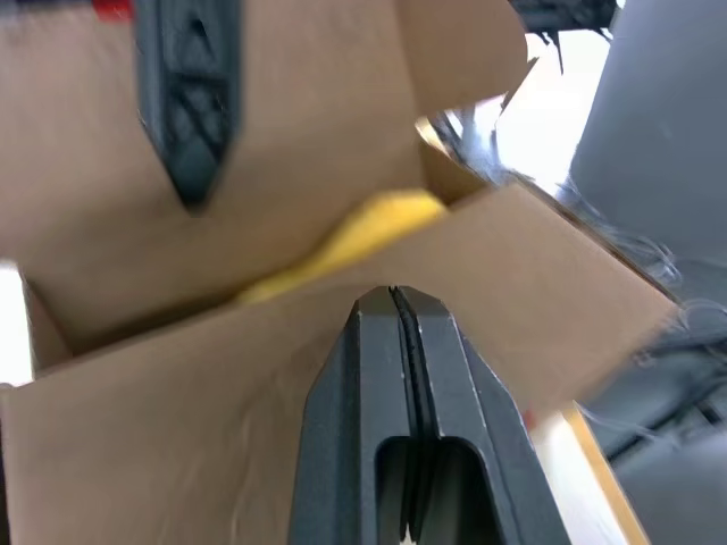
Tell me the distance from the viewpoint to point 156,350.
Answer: 102 millimetres
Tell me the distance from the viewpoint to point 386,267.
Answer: 123 millimetres
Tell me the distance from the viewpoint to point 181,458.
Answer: 88 millimetres
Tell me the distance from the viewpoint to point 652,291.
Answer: 124 millimetres
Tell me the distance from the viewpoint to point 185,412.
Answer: 91 millimetres
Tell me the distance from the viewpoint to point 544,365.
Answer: 115 millimetres
